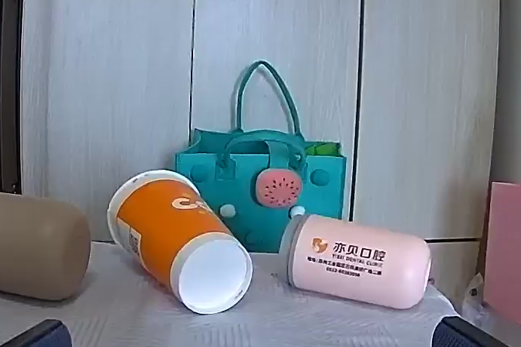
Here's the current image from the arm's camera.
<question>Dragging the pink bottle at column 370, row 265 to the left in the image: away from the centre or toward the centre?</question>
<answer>Toward the centre.</answer>
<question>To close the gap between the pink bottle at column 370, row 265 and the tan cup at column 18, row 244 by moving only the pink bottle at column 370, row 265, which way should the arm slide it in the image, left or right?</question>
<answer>Left.</answer>
